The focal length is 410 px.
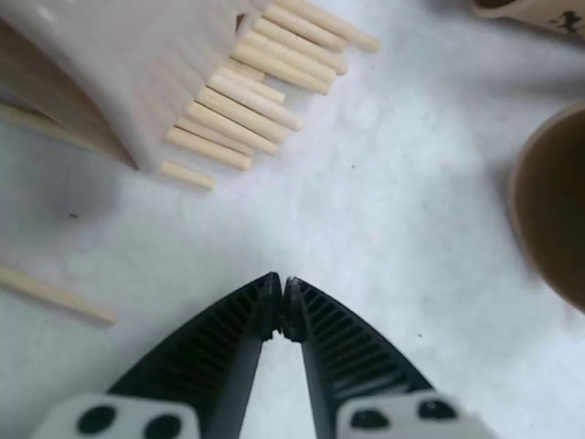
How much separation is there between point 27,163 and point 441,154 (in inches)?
6.19

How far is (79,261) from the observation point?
0.143 m

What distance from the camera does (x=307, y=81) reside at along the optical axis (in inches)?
6.21

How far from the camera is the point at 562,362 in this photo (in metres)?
0.183

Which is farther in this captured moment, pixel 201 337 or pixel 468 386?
pixel 468 386

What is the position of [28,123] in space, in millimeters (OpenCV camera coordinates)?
(-91, -32, 138)

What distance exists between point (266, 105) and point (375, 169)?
0.051m

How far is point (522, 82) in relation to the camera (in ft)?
0.612

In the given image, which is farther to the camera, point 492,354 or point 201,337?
point 492,354

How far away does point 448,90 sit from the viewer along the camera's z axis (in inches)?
7.02

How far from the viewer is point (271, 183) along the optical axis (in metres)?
0.159

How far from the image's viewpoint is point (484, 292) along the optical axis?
0.177 m

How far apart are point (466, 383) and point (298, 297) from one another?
10.0cm

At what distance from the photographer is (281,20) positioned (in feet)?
0.512

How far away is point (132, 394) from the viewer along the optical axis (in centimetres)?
8.2

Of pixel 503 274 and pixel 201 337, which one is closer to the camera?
pixel 201 337

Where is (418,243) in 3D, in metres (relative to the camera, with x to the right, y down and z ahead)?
(0.048, 0.010, 0.170)

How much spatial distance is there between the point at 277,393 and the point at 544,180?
0.137 m

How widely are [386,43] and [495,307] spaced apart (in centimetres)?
12.1

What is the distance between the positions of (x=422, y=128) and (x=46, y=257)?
151 mm

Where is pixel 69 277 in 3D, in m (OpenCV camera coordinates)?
(-0.080, 0.020, 0.142)
